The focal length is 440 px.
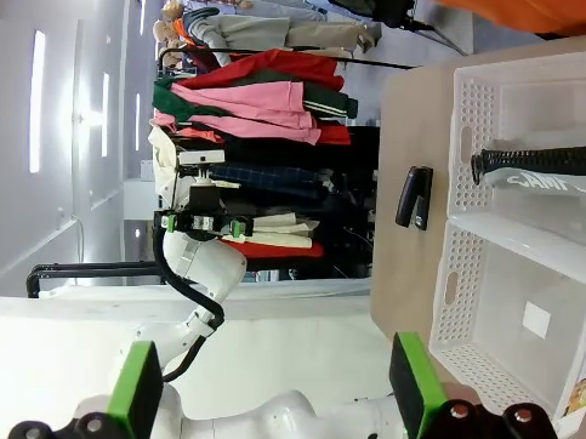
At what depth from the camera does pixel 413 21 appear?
89.72 inches

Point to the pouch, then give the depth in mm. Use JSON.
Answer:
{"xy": [544, 172], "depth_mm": 399}

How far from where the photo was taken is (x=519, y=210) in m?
0.546

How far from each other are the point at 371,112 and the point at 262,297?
1.341m

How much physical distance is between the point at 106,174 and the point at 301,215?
371.0 cm

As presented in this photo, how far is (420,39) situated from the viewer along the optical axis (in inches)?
94.39

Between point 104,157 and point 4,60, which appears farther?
point 104,157

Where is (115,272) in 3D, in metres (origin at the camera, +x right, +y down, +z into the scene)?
(-0.922, 0.276, 2.160)

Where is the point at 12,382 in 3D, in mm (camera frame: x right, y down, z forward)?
(-1363, 802, 1744)

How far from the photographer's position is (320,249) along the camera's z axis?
217.0 centimetres

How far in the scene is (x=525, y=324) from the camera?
1.725 ft

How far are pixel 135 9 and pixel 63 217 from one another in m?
3.359

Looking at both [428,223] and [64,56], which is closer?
[428,223]

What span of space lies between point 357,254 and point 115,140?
393.2cm

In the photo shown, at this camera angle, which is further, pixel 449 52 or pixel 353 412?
pixel 449 52

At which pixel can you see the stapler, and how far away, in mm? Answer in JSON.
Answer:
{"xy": [414, 195], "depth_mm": 788}

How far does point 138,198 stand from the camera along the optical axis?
5.645m

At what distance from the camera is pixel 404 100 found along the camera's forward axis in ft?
2.848

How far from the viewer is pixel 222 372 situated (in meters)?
1.987
